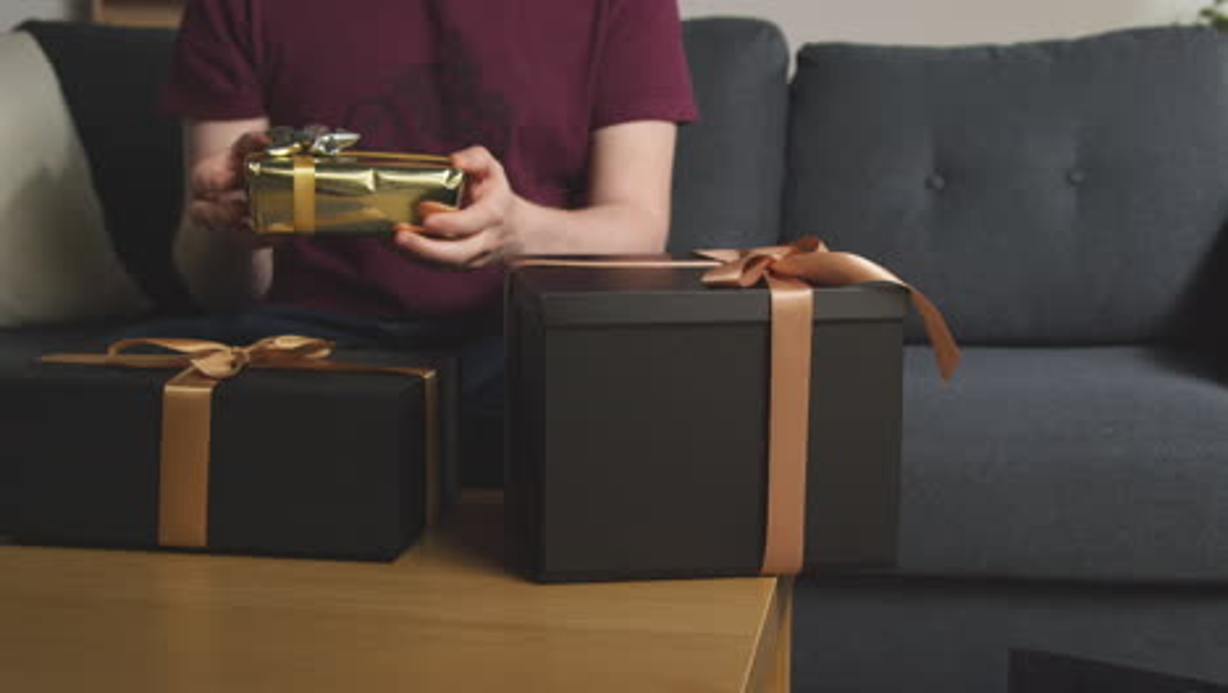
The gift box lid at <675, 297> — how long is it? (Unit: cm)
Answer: Somewhere around 27 cm.
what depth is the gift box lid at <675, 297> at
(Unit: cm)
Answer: Roughly 133 cm.
